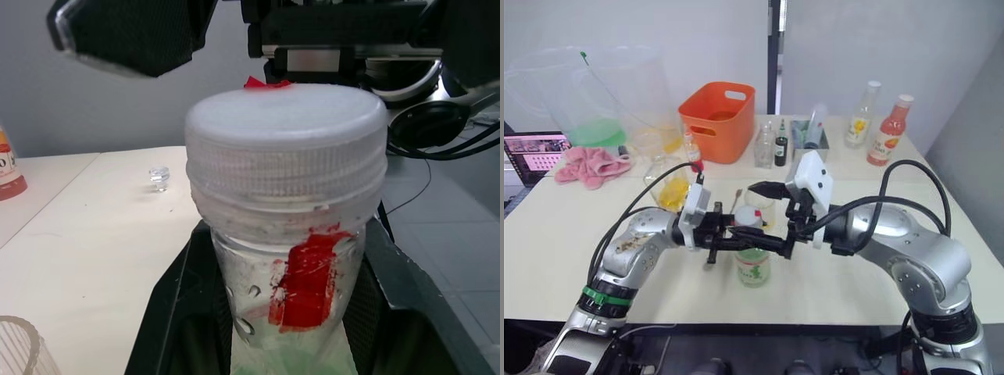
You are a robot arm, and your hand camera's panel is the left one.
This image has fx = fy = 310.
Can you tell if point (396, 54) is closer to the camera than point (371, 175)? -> no
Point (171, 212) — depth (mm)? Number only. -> 396
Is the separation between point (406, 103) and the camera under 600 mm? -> yes
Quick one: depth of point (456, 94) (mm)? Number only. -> 247
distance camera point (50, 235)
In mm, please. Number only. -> 362
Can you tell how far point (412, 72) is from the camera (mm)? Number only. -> 236
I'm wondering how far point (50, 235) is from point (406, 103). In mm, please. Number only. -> 405
